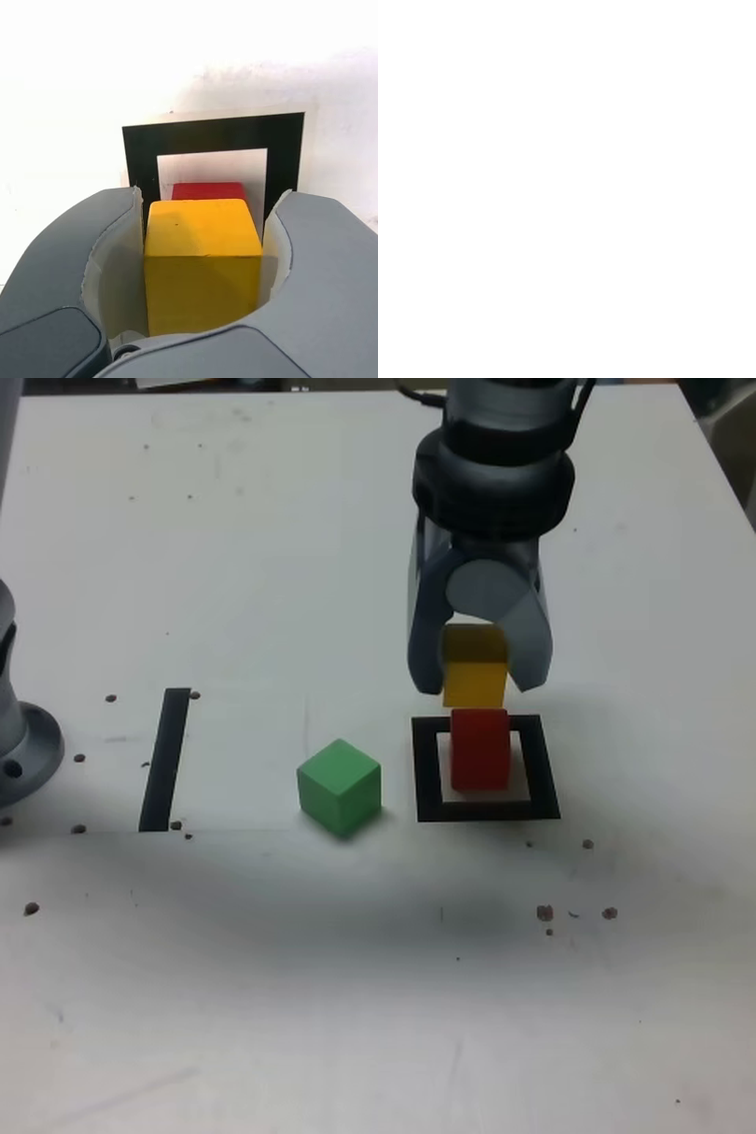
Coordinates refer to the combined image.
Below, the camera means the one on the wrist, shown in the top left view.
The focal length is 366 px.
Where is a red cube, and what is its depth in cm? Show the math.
Location: (208, 190)
Edge pixels: (173, 191), (245, 191)
Span in the image = 245 − 173 = 72 px
True span ≈ 4.0 cm
Distance from the camera = focal length × true span ÷ span in the image = 366 × 4.0 ÷ 72 = 20.3 cm
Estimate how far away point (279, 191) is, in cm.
21.1
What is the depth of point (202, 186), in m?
0.21
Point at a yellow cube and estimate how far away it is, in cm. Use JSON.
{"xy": [203, 266], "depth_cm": 12.1}
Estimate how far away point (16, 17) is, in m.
0.18
